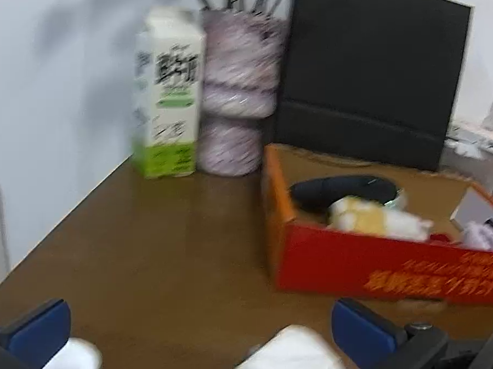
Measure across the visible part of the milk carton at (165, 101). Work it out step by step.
Actual size ≈ 24.3 cm
Opposite edges: (160, 176), (173, 7)
Apparent size = √((173 - 160)² + (176 - 7)²) = 169 px
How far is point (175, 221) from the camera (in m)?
0.475
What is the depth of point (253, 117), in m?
0.590
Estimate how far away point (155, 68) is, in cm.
51.6
